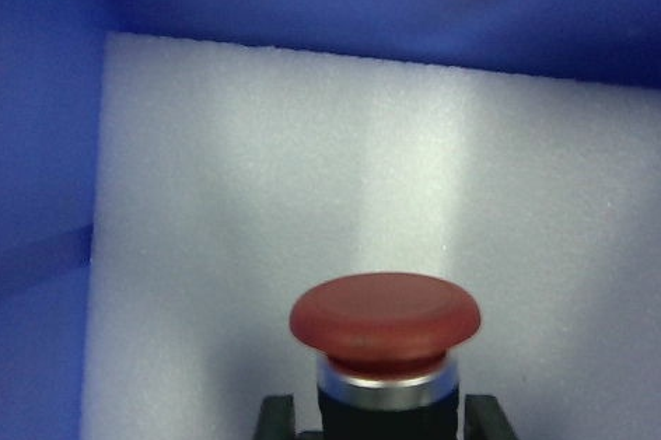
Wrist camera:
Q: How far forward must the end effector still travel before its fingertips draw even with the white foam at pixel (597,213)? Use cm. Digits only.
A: 1.5
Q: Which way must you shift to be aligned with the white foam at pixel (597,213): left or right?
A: right
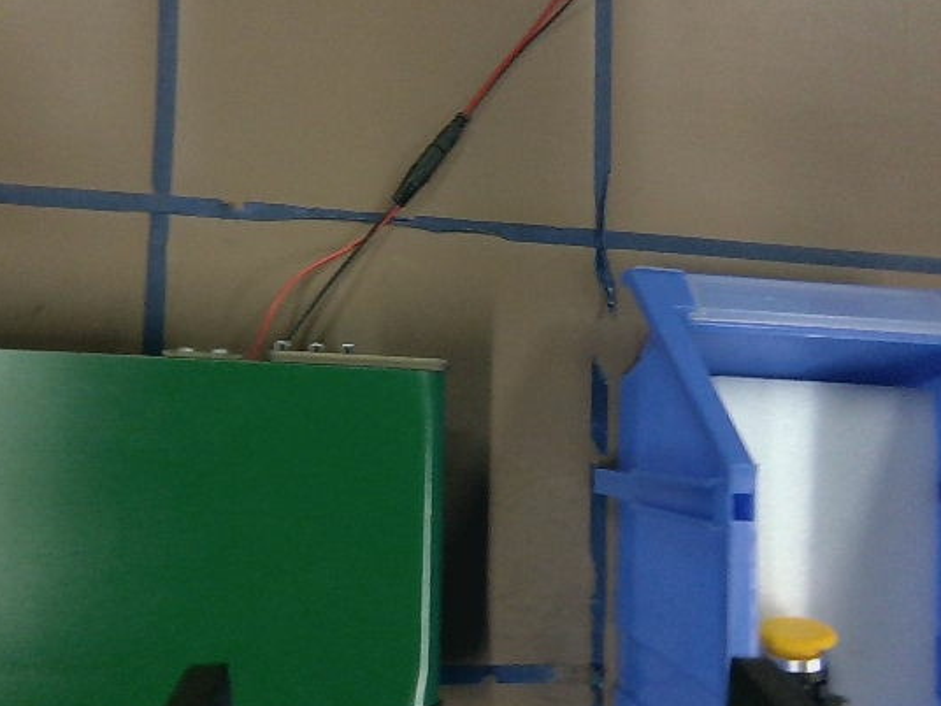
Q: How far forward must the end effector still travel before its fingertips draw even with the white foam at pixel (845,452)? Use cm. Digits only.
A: 28.2
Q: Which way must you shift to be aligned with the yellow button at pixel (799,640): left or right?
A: right
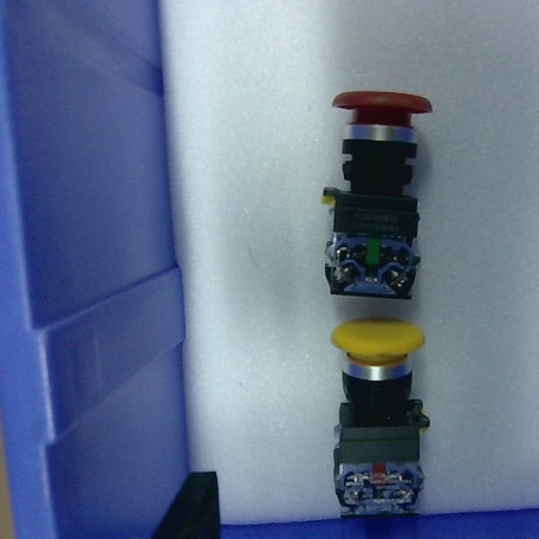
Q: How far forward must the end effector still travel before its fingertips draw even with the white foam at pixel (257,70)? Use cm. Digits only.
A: 8.3
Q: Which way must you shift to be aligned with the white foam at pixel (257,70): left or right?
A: left
